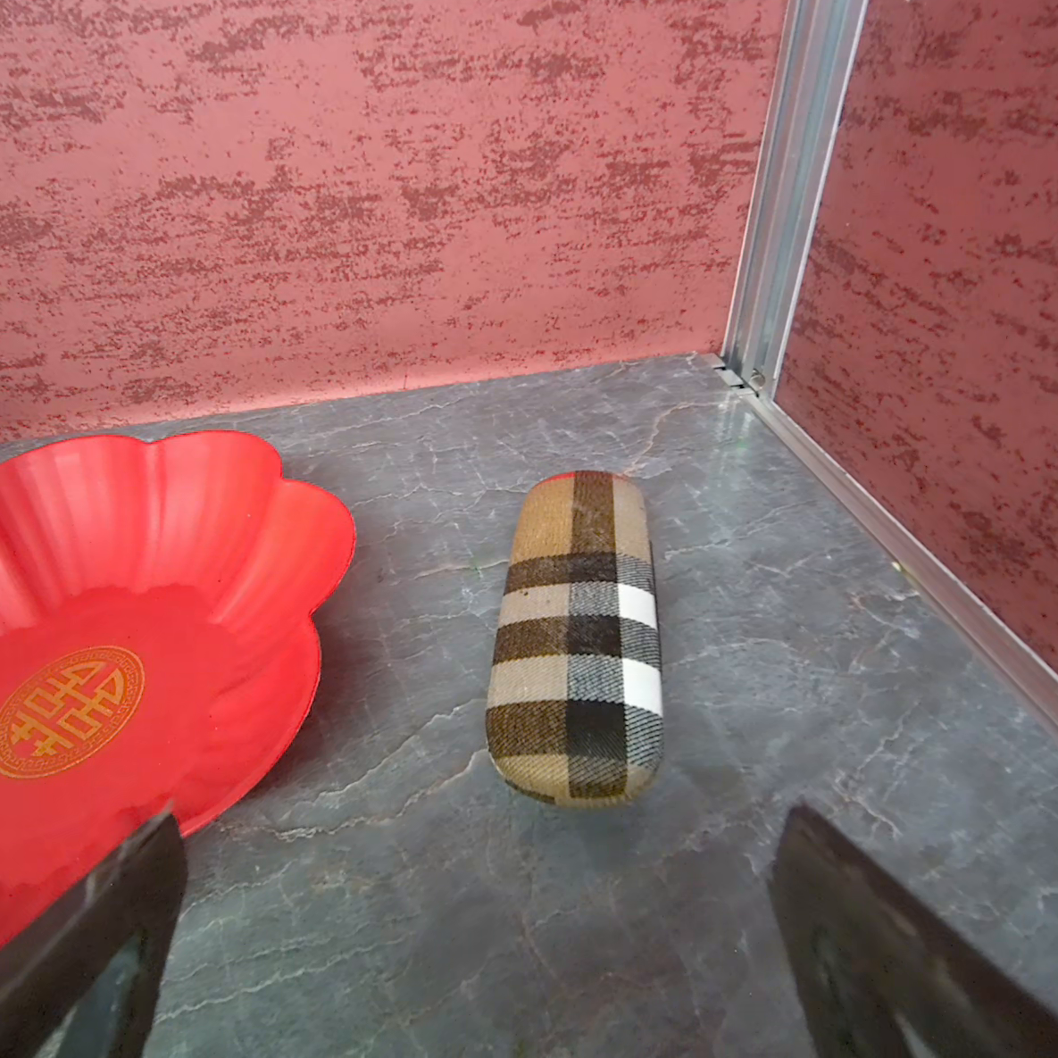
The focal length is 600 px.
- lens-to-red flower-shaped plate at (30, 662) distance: 285 mm
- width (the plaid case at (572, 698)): 59 mm
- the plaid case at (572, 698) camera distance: 202 mm
